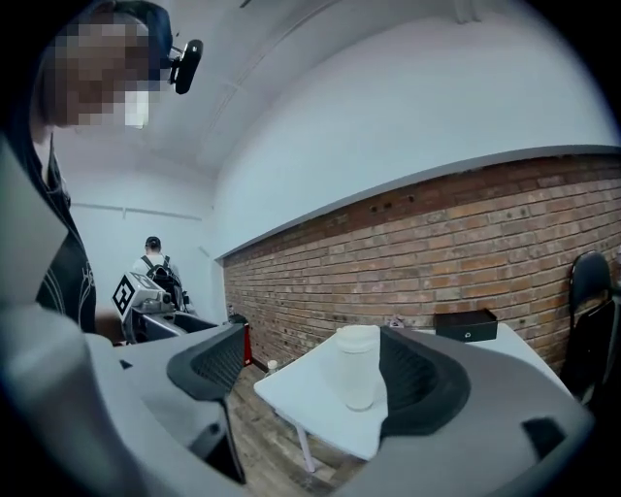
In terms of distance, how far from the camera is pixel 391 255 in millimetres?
654

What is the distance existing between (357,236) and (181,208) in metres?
2.522

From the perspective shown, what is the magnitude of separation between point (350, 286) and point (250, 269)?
3.670 feet

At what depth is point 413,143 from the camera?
46.7 cm

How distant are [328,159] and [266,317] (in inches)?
53.51

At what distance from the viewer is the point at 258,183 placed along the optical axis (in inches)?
48.53

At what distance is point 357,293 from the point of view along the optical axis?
751 mm

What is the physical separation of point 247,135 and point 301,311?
2.209 metres

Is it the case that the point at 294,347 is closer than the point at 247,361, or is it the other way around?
the point at 294,347

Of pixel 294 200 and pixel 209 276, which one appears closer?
pixel 294 200

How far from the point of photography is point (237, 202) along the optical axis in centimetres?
151.4

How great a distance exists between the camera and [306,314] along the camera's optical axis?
0.966 metres

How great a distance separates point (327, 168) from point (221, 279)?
84.88 inches

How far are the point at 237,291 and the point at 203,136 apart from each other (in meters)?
2.277

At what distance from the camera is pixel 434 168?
0.430 m

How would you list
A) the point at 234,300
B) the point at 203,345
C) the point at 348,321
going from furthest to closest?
the point at 234,300 > the point at 348,321 > the point at 203,345

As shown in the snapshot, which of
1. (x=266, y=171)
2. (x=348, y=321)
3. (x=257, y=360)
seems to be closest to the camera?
(x=348, y=321)

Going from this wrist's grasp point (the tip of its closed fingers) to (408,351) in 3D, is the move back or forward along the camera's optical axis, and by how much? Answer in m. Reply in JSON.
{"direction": "back", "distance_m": 0.055}

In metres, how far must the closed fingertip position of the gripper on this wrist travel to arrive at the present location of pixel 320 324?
0.888

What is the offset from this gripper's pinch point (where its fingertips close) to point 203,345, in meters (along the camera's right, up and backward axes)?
(-0.046, 0.006, 0.051)

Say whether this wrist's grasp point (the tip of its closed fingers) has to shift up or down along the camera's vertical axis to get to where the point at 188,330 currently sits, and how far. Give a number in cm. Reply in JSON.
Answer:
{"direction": "down", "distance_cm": 9.7}

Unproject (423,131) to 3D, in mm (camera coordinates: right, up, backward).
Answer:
(487, 515, -433)

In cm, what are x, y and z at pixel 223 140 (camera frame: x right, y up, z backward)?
(-129.5, 164.3, -168.5)

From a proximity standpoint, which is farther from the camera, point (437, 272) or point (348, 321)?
point (348, 321)

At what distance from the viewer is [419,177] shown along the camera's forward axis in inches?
19.61

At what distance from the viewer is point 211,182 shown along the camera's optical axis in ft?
7.211

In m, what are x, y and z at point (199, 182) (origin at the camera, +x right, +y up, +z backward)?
(-1.917, 1.183, -2.031)
